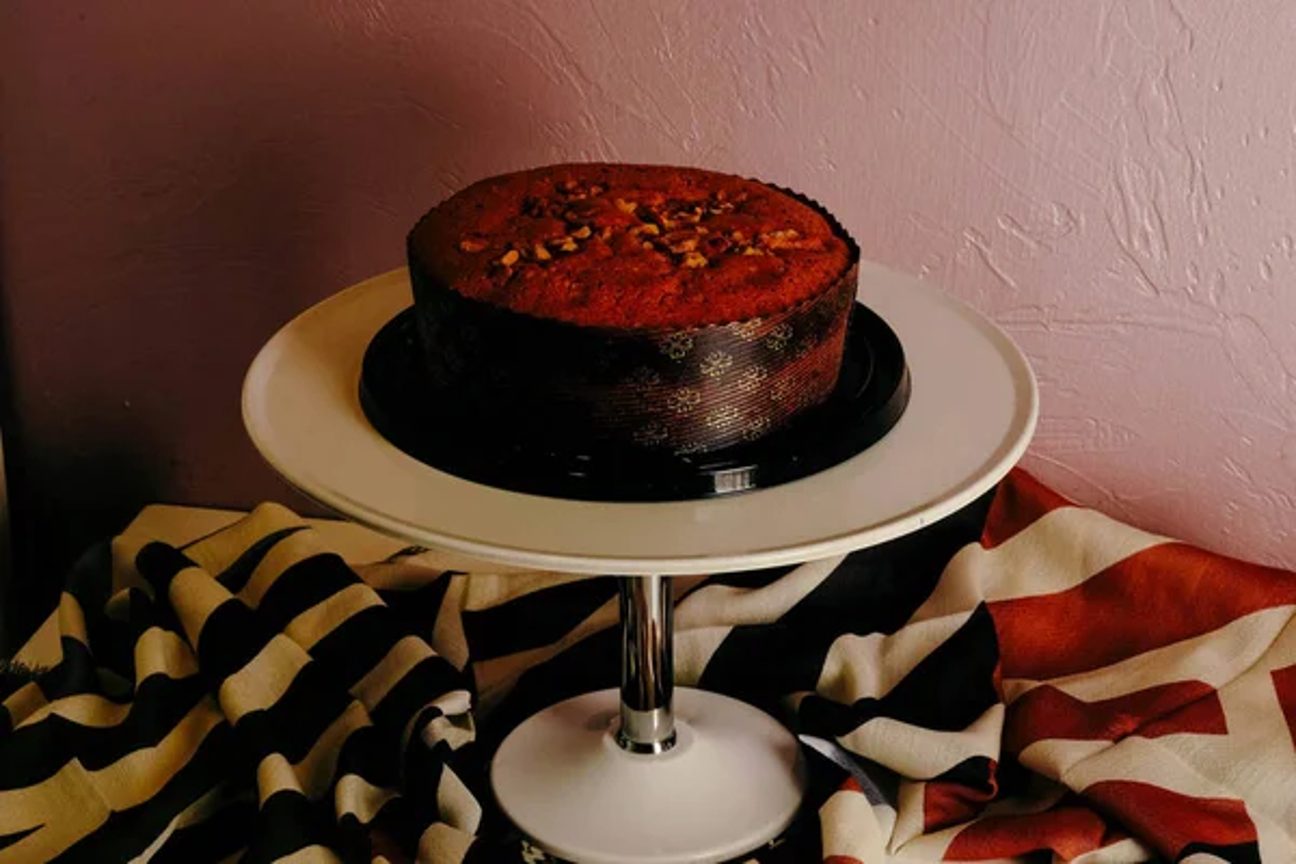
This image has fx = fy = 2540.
Test: the chrome stem of cake stand width greater than 0.92 centimetres? Write 1 for yes and 0 for no. -> 1
what length is the white cake stand top
Report lengths in cm. -> 29.3 centimetres
How far is the chrome stem of cake stand from where the picture was taken? Report lengths in cm. -> 110.1 centimetres
